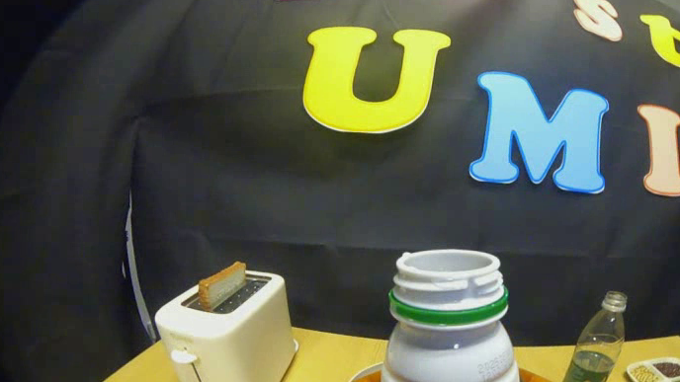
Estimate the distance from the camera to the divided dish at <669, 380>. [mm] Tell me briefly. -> 222 mm or so.
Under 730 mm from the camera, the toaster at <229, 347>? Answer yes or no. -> yes
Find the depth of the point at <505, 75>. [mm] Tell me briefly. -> About 650 mm.
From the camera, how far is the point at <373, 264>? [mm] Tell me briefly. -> The depth is 670 mm.
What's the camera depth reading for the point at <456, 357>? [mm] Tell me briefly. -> It's roughly 78 mm from the lens.
